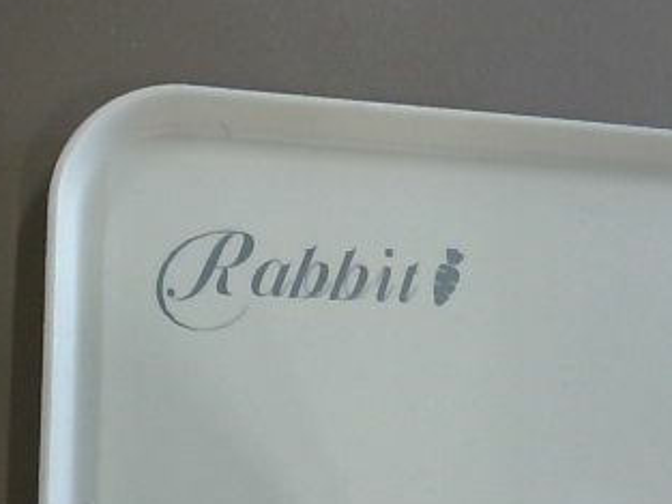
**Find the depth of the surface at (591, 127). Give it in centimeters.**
Approximately 30.5 centimeters

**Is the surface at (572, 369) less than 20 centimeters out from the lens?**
No

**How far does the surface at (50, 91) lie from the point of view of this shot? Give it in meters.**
Approximately 0.259 meters

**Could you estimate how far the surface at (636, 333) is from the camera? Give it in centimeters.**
Approximately 30.3 centimeters

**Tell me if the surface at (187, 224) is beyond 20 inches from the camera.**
No

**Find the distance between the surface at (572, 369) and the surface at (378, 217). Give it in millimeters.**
Approximately 71 millimeters

